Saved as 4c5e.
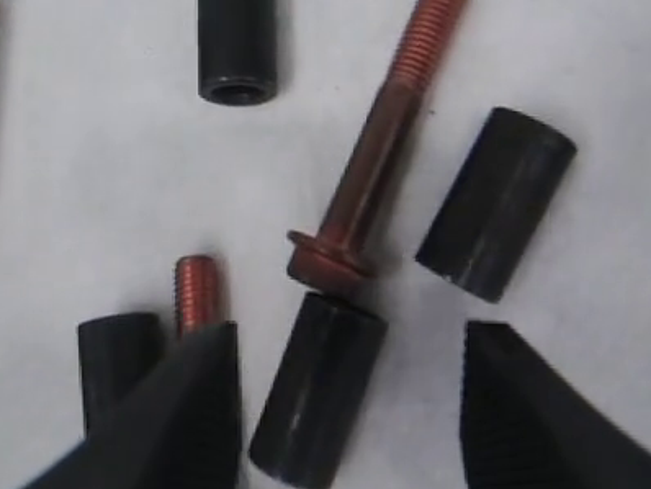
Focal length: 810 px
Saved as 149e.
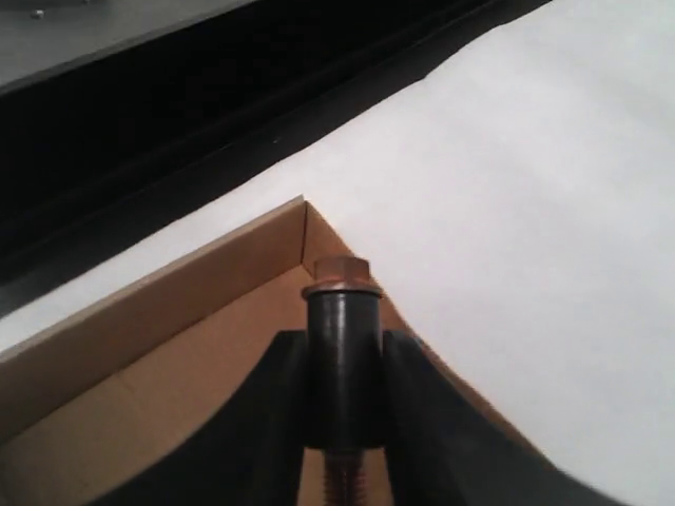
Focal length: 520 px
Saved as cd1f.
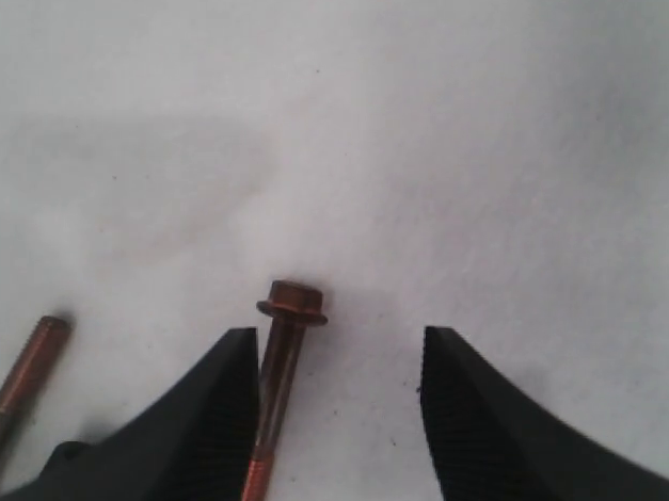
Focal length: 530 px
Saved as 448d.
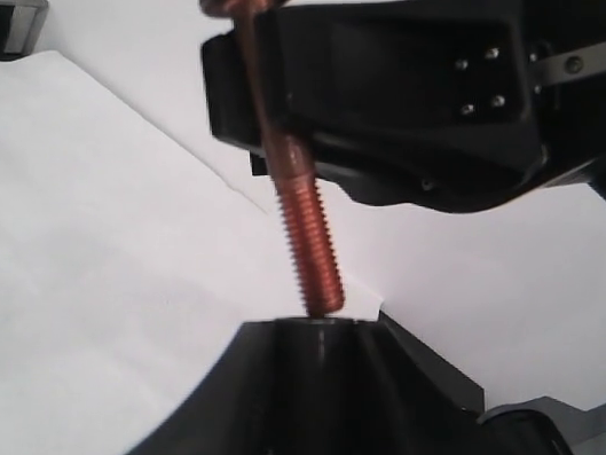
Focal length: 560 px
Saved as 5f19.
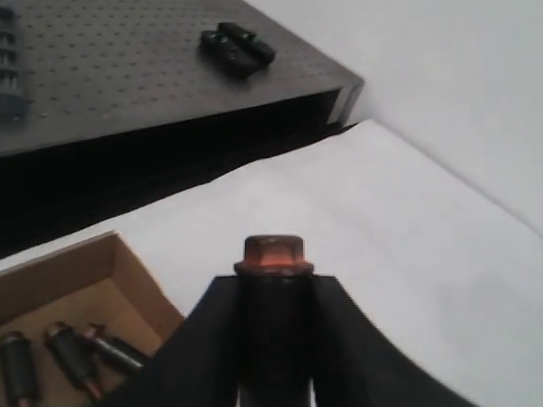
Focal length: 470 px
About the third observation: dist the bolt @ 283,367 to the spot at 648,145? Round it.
about 12 centimeters
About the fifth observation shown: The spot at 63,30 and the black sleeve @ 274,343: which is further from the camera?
the spot at 63,30
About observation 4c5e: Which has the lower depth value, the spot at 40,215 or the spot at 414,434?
the spot at 414,434
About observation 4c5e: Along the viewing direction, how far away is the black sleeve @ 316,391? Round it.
about 15 centimeters
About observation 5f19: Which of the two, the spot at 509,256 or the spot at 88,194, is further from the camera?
the spot at 509,256
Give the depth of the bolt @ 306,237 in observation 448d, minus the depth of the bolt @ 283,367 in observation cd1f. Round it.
-5 centimeters
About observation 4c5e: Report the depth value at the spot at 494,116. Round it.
about 15 centimeters
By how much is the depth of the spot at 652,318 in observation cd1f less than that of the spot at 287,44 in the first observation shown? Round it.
3 centimeters
